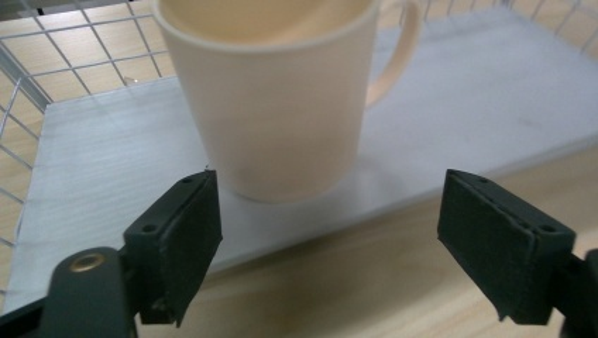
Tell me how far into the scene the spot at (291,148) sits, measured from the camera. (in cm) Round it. Estimated at 13 cm.
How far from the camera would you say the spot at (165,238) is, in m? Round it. 0.07 m or so.
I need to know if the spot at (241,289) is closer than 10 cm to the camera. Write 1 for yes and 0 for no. 0
